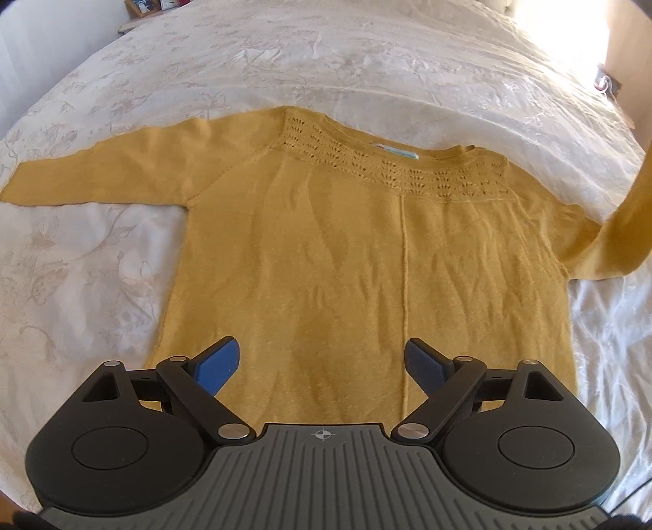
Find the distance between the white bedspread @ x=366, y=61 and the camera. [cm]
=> around 46.8 centimeters
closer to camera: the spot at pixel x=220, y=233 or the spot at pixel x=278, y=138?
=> the spot at pixel x=220, y=233
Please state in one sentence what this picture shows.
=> A mustard-yellow long-sleeved sweater is laid out on a white patterned bedspread, with a black and grey gripper in the foreground.
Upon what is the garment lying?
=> A white bedspread
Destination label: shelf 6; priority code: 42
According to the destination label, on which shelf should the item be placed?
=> Shelf 6
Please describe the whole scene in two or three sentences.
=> A mustard-yellow sweater with small openwork holes around its neckline lies spread on a bed with a shiny, pale, patterned cover. A dark gripper with two blue-padded jaws occupies the bottom of the view. Bright light enters from the upper right.
